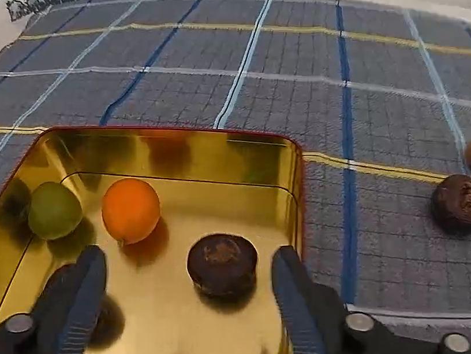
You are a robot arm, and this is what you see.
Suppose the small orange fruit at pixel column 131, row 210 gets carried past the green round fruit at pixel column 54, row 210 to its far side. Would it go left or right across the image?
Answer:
Left.
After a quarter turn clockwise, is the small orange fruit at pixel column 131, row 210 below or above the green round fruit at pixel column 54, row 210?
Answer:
Below.
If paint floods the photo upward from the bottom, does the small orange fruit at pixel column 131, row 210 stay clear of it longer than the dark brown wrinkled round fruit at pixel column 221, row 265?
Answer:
Yes.
